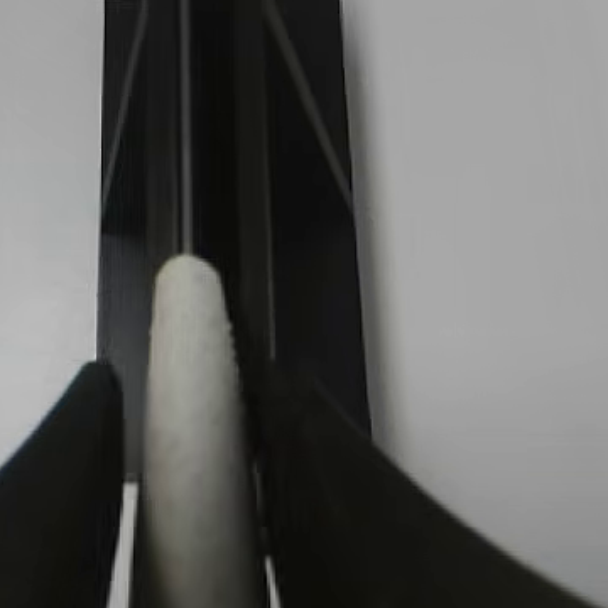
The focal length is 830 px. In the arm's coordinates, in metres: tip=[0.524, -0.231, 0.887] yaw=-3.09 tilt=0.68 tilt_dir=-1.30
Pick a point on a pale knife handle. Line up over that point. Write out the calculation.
Pale knife handle: at (200, 455)
Going straight down, the gripper lands at: (197, 425)
Offset right in the image ≈ 0.004 m
Offset up in the image ≈ -0.004 m
Image right, in the arm's axes = (cos(yaw), sin(yaw)) = (cos(-3.09), sin(-3.09)) = (-0.999, -0.052)
Image up, in the arm's axes = (-sin(yaw), cos(yaw)) = (0.052, -0.999)
Move = offset right × image right + offset up × image up = 0.004 × (-0.999, -0.052) + (-0.004) × (0.052, -0.999) = (-0.004, 0.004) m
New position = tip + move = (0.524, -0.231) + (-0.004, 0.004) = (0.520, -0.227) m
Distance to move = √((-0.004)² + 0.004²) = 0.006 m
Lined up to begin with (within 0.02 m)? 0.006 < 0.02, so yes
